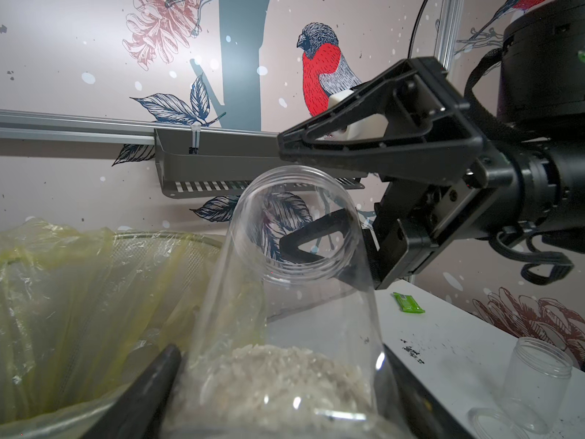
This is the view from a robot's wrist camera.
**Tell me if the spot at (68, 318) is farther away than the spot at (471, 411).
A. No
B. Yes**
A

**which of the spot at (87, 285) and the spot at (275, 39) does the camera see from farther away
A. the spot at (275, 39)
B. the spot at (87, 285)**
A

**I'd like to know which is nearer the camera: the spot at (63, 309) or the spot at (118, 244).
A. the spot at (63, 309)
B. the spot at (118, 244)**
A

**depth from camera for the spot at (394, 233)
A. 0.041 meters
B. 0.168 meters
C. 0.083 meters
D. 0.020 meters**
B

